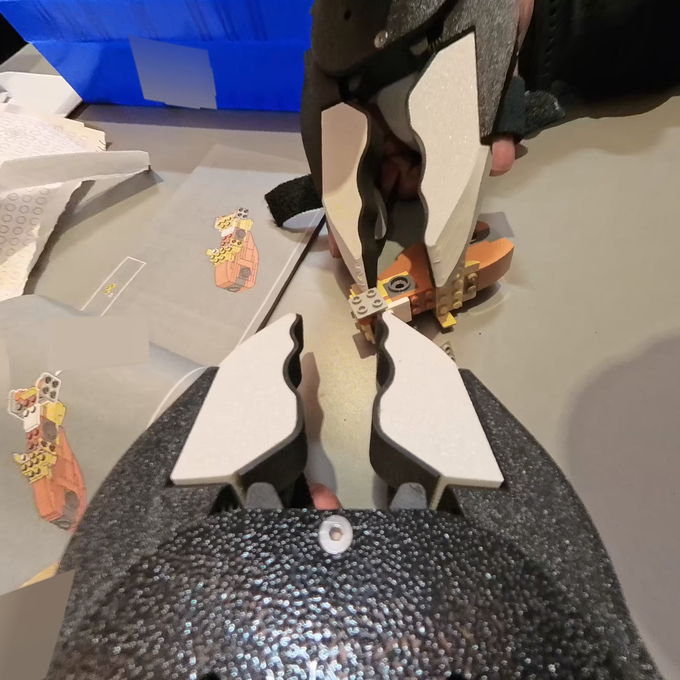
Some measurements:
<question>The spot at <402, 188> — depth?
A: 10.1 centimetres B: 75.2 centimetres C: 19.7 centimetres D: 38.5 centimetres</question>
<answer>C</answer>
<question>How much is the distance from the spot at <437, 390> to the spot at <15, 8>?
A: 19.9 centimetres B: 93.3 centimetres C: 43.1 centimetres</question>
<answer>C</answer>
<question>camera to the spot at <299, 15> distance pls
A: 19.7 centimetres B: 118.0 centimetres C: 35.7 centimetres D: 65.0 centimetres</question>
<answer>A</answer>
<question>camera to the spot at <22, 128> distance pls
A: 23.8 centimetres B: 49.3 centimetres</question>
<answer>A</answer>
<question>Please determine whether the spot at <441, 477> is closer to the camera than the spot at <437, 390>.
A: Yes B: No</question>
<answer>A</answer>
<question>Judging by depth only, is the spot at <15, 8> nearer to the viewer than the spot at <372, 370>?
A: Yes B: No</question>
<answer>B</answer>
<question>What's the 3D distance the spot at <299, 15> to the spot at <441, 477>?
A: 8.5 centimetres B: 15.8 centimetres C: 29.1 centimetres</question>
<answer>C</answer>
